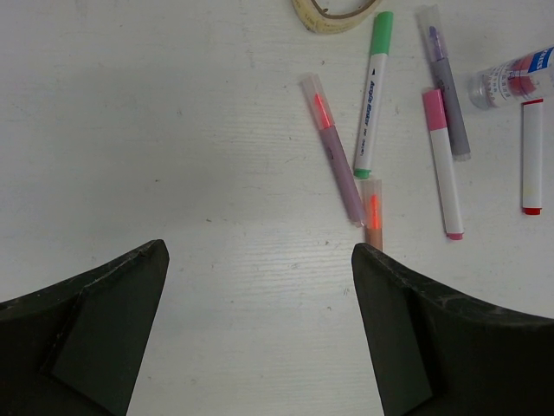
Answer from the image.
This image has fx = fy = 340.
- Does the camera see the point at column 46, row 347 from a shorter distance than the point at column 395, row 342? Answer in JSON.
- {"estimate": true}
- How far does the camera sit from the point at column 470, row 140? Report lengths in centimeters. Answer in JSON.
- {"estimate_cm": 28}
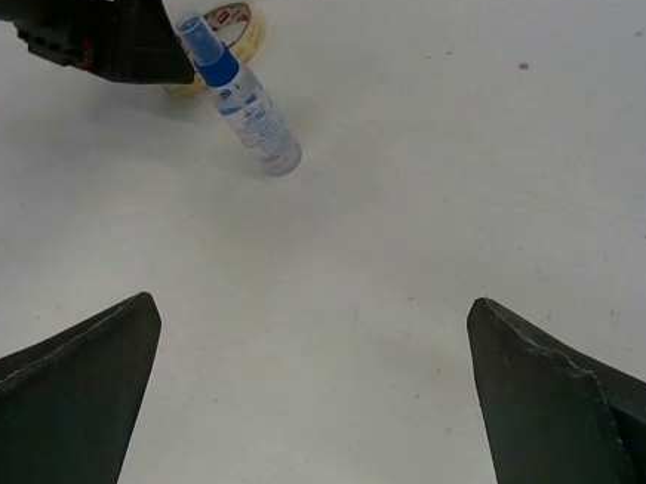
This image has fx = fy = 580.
- Does the camera see the point at column 74, row 221 from a shorter distance than the point at column 611, row 267? Answer in JSON.
- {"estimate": false}
- How far does the camera sit from the point at column 451, row 466? Report lengths in centimeters. Answer in JSON.
- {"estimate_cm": 29}
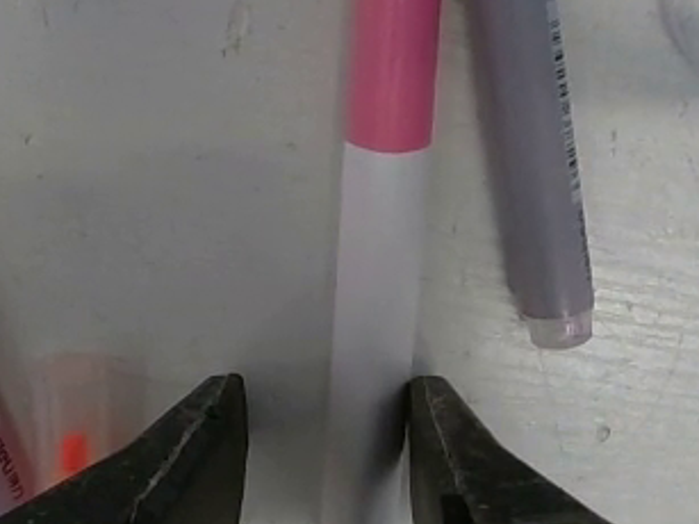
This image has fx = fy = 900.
- How far does the camera sit from the point at column 499, row 351? Report lengths in centimeters. Answer in JSON.
- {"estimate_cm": 15}
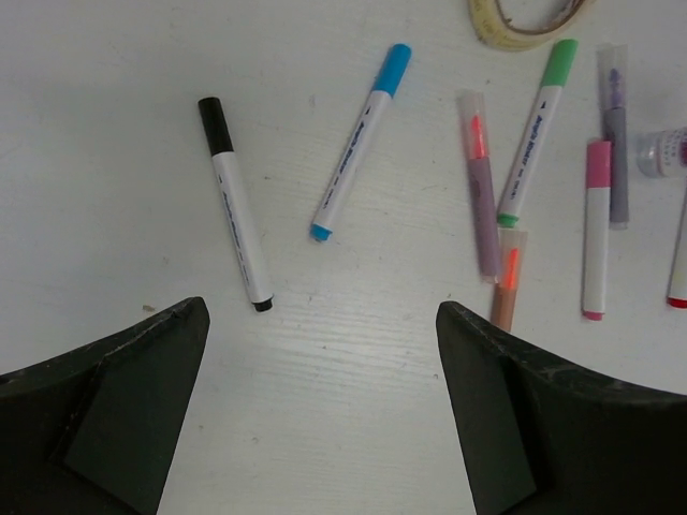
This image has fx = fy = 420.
- How far does the camera sit from the point at column 371, row 41? Report lengths in centimeters. Answer in JSON.
- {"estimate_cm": 25}
